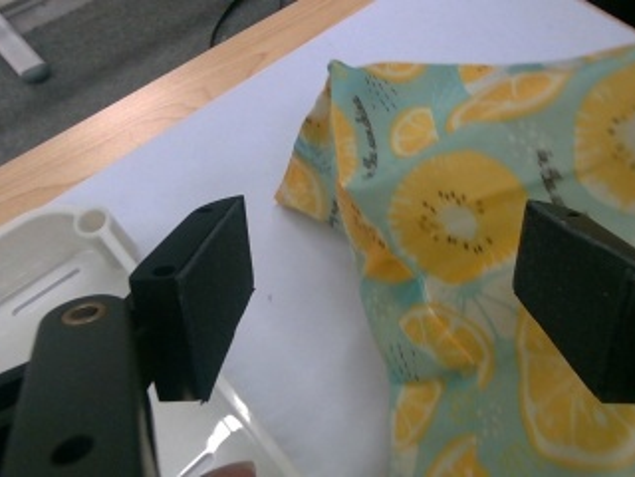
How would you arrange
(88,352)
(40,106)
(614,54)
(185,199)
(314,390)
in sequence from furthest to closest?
(40,106), (185,199), (314,390), (614,54), (88,352)

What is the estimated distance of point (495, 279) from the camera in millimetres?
133

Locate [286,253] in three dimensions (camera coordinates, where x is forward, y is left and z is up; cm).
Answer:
(24.3, 1.7, -0.8)

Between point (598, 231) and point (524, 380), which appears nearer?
point (598, 231)

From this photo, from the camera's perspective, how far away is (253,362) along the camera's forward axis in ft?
0.710

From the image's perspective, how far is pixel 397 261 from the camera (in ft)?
0.516

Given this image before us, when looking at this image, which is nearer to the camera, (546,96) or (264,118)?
(546,96)

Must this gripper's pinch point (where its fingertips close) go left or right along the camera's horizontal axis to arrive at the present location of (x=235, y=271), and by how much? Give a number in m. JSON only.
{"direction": "left", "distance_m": 0.038}

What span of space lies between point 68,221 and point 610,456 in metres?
0.229

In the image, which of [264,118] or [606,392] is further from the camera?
[264,118]

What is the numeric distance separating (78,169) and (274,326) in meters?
0.175

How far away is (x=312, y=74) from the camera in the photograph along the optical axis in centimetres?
30.7

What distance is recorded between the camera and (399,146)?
0.155 metres

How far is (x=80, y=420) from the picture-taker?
54mm

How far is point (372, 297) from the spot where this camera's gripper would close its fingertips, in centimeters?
6.1

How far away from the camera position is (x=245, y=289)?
0.108 m

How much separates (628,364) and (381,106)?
12.4cm

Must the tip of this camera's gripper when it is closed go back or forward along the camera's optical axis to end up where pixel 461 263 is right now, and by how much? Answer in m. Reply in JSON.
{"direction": "forward", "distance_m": 0.037}

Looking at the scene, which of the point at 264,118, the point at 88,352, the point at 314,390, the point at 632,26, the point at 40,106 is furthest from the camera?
the point at 40,106

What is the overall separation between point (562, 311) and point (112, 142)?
0.986 feet

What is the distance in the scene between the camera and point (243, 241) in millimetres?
107

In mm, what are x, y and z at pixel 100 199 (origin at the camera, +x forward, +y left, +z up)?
(260, 125, 22)

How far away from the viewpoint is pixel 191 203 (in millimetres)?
259

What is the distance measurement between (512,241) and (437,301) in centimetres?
3.3

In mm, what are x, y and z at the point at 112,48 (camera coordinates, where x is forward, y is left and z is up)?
(1241, 565, 526)

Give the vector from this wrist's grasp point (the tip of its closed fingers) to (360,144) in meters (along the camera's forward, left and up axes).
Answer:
(0.050, 0.004, 0.037)

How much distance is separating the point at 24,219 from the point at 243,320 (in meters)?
0.110
